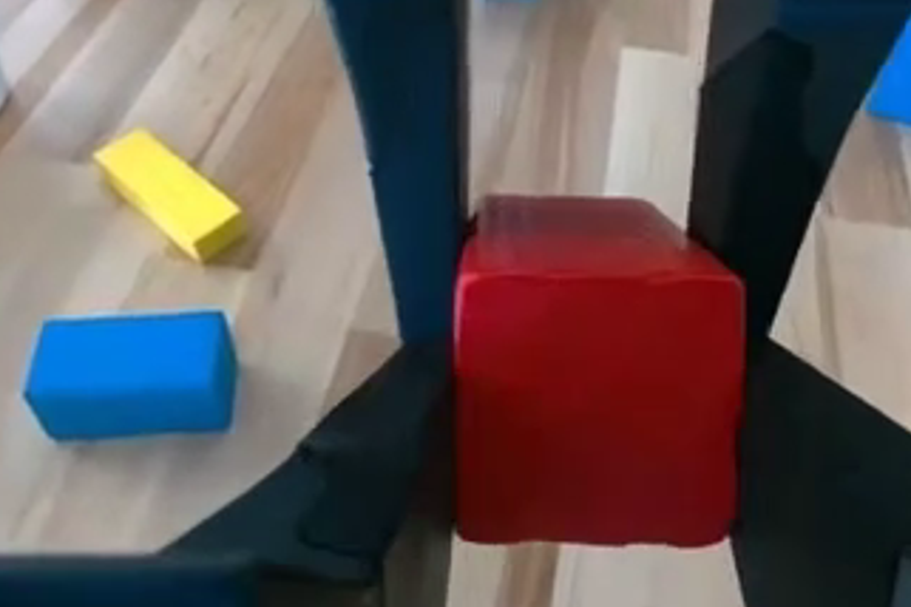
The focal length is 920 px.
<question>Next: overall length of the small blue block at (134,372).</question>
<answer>close to 65mm</answer>
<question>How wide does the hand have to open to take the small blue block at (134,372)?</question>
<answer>About 40mm, judging by the image.</answer>
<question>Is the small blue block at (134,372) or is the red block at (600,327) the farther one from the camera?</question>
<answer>The small blue block is the farther one.</answer>
